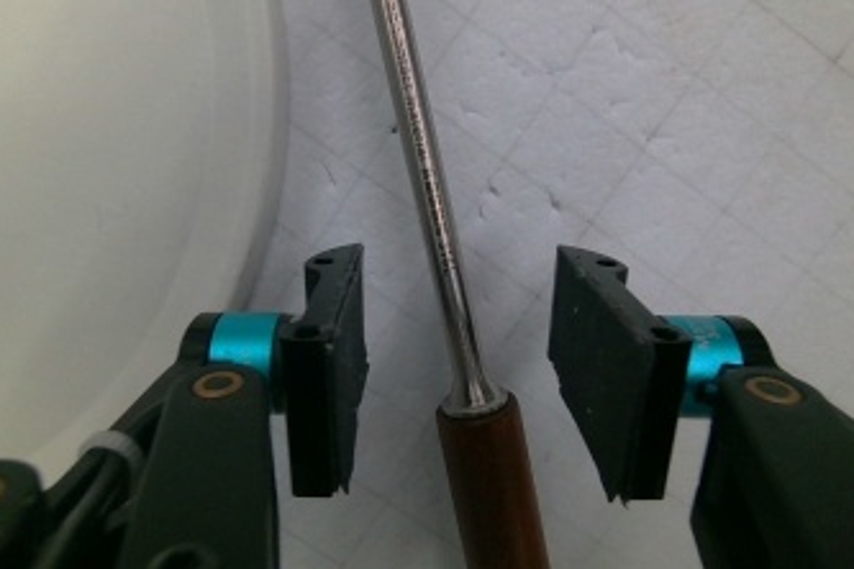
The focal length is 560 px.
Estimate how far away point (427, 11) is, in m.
0.116
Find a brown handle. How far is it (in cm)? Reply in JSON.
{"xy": [485, 457], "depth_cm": 10.8}
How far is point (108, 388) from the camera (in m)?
0.114
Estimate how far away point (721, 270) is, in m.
0.124
